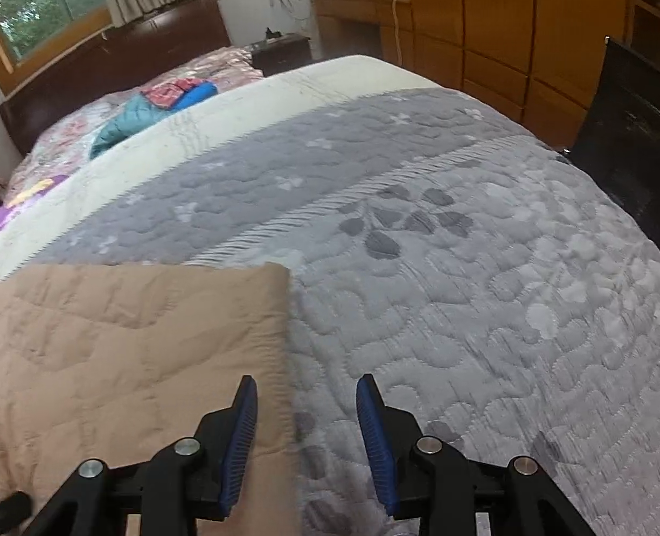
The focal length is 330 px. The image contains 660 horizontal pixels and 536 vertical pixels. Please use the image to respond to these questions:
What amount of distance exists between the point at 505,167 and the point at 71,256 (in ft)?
1.399

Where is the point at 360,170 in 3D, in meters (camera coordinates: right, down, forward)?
(0.026, -0.082, 0.268)

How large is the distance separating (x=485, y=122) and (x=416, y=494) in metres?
0.353

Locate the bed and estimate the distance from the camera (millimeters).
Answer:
[494,277], 191 millimeters

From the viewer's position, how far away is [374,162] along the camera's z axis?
0.272 m

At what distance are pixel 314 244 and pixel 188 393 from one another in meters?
0.126

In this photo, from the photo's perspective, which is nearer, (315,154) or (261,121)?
(315,154)

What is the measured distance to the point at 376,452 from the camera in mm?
80

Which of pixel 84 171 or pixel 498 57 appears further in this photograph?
pixel 498 57

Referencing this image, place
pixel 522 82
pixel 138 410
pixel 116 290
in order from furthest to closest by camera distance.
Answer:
pixel 522 82 > pixel 116 290 > pixel 138 410

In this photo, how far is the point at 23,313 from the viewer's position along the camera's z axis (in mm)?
205

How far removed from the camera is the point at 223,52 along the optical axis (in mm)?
1815

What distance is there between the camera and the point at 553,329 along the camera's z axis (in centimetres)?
16.5

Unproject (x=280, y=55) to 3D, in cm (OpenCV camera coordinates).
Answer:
(-31.3, -152.0, 197.6)

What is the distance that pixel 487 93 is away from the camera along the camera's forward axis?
1230 millimetres

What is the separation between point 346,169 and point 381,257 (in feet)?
0.321

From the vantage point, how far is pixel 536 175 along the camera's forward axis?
0.244 m

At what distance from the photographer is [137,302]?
0.193 metres
